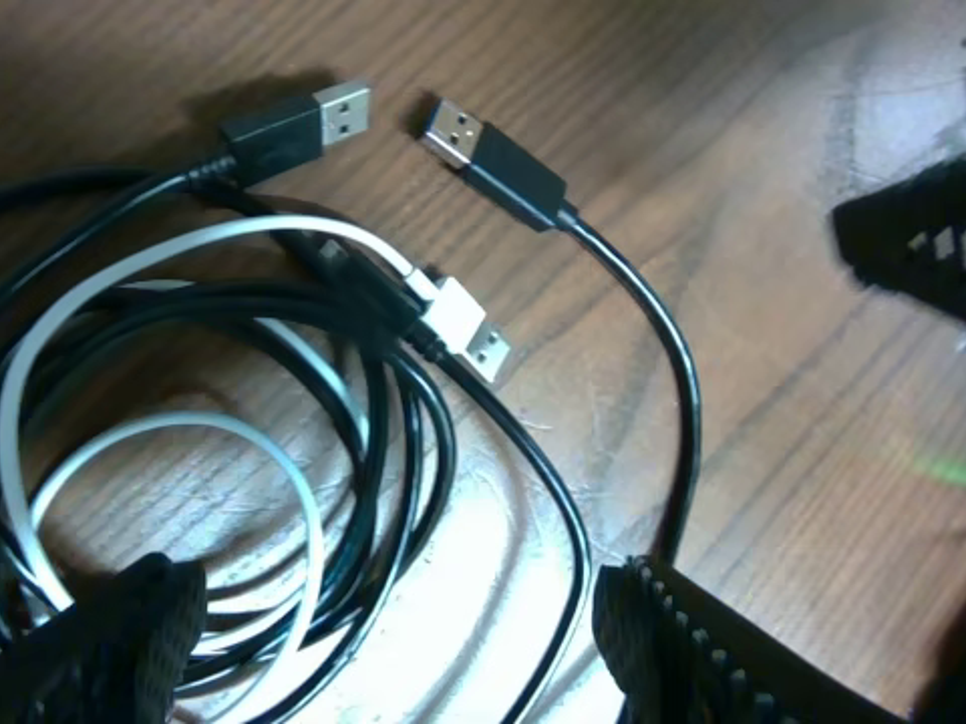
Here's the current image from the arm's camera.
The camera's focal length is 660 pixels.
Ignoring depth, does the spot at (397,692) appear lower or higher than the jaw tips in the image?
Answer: Lower.
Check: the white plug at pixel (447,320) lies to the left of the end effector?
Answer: No.
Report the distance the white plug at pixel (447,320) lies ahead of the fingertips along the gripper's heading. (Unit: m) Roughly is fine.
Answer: 0.07 metres.
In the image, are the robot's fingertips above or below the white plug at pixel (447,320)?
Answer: Below.
